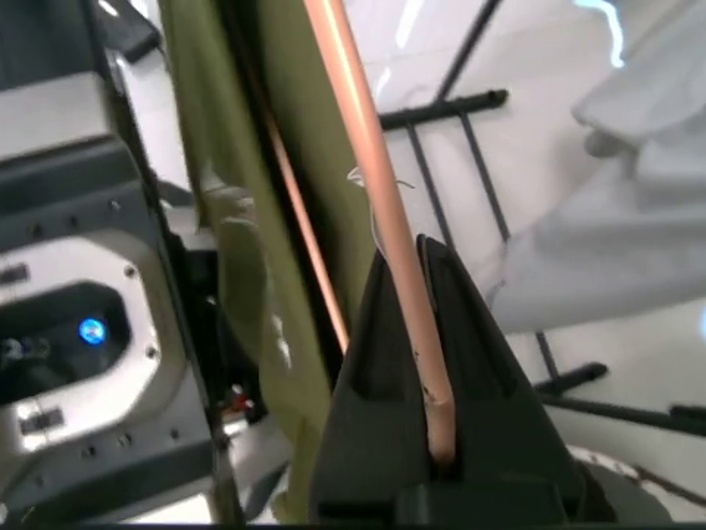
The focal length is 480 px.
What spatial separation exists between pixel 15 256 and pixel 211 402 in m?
0.18

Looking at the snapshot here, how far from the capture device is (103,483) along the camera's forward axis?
339 millimetres

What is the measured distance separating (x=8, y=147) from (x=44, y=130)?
0.091 feet

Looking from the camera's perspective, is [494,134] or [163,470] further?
[494,134]

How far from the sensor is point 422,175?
1.15 metres

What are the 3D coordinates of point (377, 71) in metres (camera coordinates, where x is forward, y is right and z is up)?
(1.192, 0.063, 0.487)

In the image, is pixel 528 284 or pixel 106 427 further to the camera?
pixel 528 284

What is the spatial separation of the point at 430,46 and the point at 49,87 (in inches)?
41.33

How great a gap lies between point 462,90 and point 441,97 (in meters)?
0.15

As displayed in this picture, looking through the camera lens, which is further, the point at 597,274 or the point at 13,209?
the point at 597,274

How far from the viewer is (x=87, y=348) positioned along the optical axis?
0.36 metres

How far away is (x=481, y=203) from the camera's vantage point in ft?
3.79

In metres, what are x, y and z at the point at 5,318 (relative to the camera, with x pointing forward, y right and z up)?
(0.350, -0.250, -0.039)

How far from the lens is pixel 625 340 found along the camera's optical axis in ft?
3.77

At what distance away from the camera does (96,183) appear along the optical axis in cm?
37.1

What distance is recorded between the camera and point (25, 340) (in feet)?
1.12

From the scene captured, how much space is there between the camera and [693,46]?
59.4 centimetres

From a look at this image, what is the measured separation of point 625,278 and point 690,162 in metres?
0.12

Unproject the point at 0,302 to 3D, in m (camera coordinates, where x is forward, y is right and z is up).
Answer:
(0.345, -0.249, -0.027)

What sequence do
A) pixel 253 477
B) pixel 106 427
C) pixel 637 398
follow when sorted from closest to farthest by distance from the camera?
pixel 106 427 → pixel 253 477 → pixel 637 398

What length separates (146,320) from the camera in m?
0.35

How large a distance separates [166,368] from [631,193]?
0.51m

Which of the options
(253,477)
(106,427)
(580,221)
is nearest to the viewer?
(106,427)
